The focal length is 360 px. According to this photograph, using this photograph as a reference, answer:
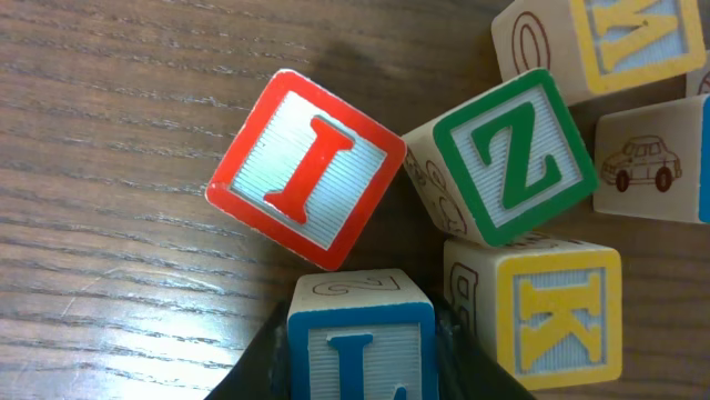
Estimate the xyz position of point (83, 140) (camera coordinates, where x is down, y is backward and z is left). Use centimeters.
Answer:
(-1.5, -9.3, 6.9)

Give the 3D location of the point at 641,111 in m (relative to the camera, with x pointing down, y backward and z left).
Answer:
(-0.023, -0.095, -0.078)

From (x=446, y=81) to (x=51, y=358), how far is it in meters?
0.132

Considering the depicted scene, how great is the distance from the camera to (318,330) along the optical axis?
74 millimetres

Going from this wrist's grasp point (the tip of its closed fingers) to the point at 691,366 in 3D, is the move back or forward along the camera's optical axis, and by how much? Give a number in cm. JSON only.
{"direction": "forward", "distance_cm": 2.4}

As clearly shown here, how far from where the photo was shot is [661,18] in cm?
7.9

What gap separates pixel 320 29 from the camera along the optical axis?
0.324 ft

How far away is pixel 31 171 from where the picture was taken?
0.091 m

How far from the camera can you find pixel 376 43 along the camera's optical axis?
10.1 centimetres

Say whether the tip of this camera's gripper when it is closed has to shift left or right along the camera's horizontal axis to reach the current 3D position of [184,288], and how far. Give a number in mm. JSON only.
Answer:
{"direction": "left", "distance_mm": 45}

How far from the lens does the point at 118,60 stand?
0.303 feet

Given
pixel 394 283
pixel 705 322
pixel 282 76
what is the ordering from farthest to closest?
1. pixel 705 322
2. pixel 394 283
3. pixel 282 76

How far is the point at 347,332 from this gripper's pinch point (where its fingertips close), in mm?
21

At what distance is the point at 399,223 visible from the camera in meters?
0.105

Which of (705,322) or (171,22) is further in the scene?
(705,322)

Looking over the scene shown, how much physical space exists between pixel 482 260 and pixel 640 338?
0.079 metres

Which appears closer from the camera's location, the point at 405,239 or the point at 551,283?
the point at 551,283

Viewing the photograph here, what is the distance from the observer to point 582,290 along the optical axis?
0.260 feet

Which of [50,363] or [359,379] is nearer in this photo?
[359,379]

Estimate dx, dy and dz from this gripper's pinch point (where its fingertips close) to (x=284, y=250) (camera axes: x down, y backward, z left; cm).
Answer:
(-2.0, -0.6, 1.8)

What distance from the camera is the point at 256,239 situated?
99 millimetres

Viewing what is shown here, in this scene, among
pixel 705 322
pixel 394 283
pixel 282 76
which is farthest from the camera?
pixel 705 322

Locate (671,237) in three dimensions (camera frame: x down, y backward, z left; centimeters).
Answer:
(1.3, -11.6, -10.4)

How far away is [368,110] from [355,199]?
1.57 inches

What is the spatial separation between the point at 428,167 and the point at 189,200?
0.063 m

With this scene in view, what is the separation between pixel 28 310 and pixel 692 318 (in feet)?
0.653

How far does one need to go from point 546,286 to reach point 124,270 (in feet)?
0.344
